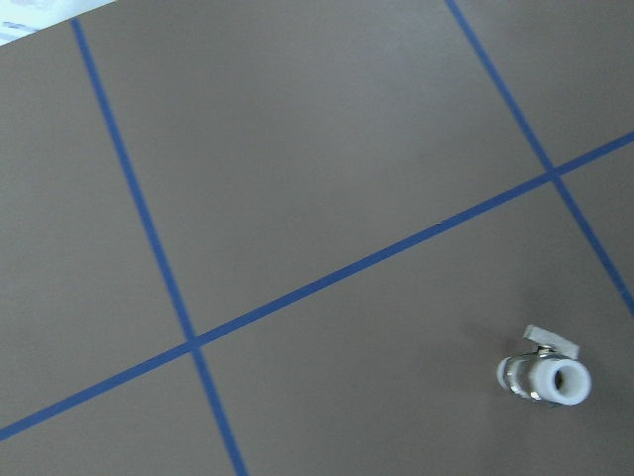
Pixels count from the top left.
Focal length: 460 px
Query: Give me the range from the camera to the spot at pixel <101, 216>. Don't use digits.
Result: Forty-seven centimetres.
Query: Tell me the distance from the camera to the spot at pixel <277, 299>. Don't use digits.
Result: Forty-five centimetres.
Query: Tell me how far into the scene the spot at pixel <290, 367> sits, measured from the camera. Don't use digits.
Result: Forty-four centimetres.
